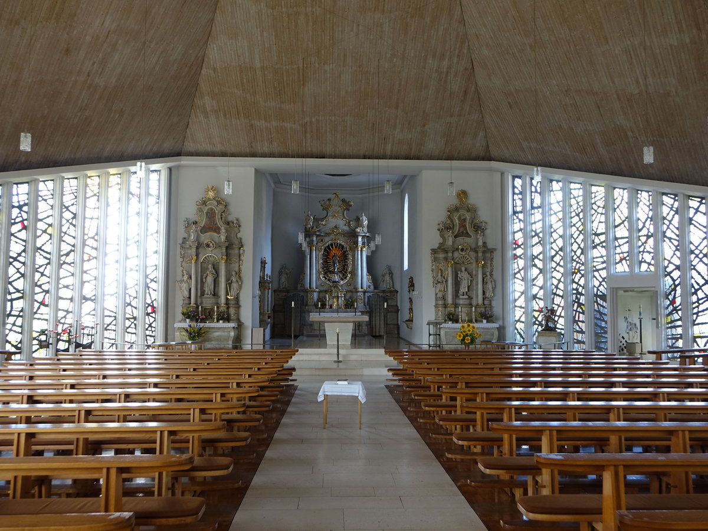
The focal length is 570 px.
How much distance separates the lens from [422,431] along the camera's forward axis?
6250 mm

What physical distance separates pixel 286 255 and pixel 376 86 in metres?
10.2

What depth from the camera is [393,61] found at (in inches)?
521

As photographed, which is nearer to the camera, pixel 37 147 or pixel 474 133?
pixel 37 147

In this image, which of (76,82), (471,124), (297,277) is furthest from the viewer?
(297,277)

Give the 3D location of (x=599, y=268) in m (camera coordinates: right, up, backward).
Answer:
(6.02, -0.08, -14.02)

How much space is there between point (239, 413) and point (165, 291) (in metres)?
11.0

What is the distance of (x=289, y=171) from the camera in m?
17.9

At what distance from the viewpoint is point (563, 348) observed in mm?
14828

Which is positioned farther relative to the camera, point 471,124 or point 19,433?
point 471,124

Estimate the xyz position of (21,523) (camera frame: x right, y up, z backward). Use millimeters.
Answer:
(-1074, -832, -1847)

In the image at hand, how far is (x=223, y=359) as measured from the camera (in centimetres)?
871

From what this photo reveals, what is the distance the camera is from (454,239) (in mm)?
17078

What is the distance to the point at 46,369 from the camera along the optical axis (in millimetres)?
6762

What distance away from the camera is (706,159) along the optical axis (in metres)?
10.5

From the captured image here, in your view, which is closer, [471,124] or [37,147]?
[37,147]

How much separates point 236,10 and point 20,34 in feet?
14.4

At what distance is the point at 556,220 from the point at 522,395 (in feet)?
38.4

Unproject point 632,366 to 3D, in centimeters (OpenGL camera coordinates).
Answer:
(350, -126, -719)

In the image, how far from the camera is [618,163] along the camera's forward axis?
12.6 metres

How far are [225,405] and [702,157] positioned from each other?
10.2 metres

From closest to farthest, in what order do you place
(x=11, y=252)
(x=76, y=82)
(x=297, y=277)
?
(x=76, y=82) < (x=11, y=252) < (x=297, y=277)

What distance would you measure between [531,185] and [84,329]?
1273 centimetres
